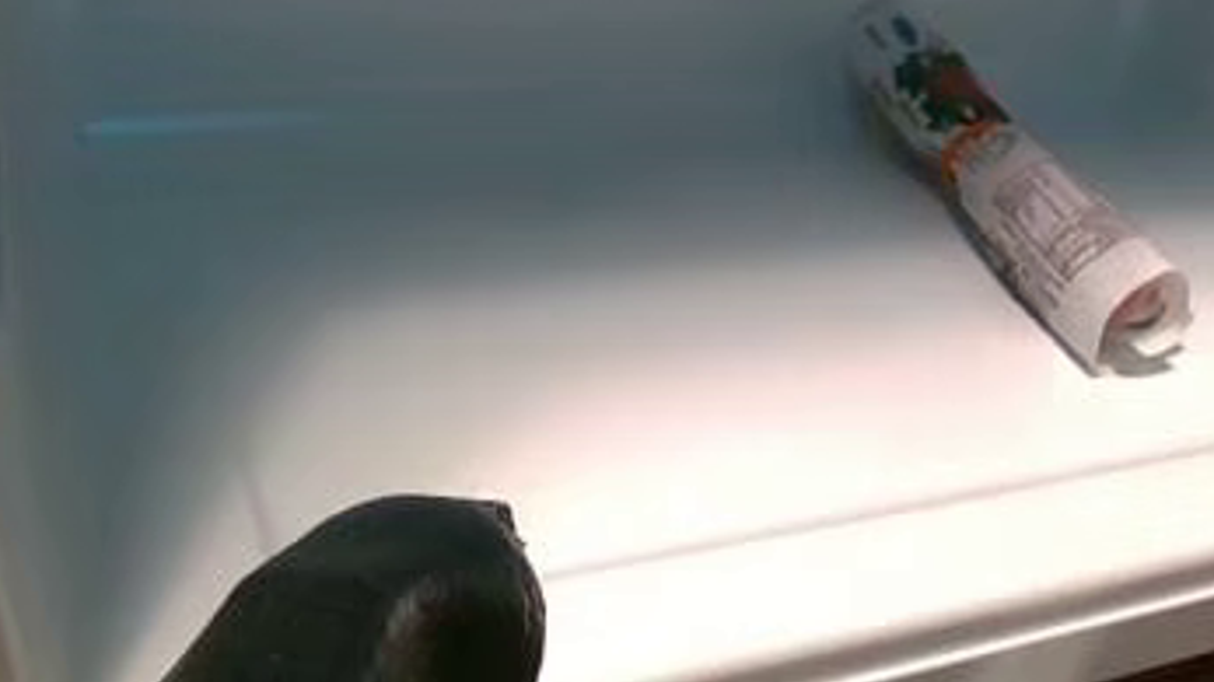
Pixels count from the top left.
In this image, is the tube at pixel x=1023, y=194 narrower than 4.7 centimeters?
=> yes
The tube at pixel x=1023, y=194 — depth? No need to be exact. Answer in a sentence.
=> The tube at pixel x=1023, y=194 has a depth from the camera of 0.36 meters.
